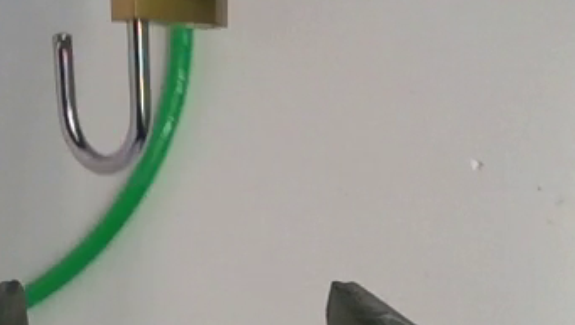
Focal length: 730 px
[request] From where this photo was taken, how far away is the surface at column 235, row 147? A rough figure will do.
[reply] Roughly 368mm from the viewpoint.
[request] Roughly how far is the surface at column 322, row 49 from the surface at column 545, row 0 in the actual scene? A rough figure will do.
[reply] They're about 105mm apart.
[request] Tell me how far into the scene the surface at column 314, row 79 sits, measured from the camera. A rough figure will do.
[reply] 371mm, roughly.
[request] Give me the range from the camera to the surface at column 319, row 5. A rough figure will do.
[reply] Approximately 379mm.
